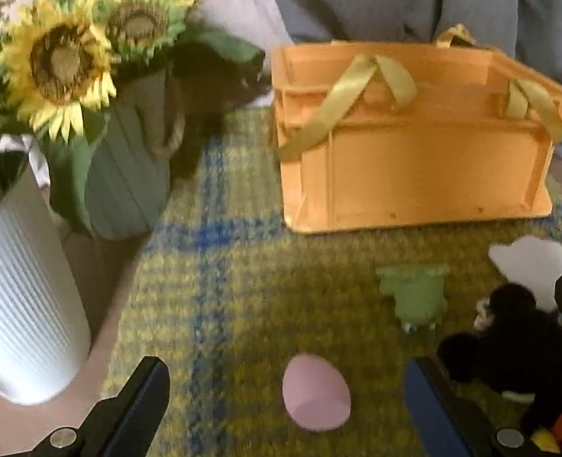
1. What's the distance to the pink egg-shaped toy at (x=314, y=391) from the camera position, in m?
~0.197 metres
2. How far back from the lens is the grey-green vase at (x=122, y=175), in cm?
~33.6 centimetres
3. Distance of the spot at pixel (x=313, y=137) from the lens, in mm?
~289 millimetres
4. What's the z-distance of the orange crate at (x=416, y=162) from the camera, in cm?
~31.6 centimetres
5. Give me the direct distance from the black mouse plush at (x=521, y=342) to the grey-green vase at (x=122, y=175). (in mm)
~346 millimetres
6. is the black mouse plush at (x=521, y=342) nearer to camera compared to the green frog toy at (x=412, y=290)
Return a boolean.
True
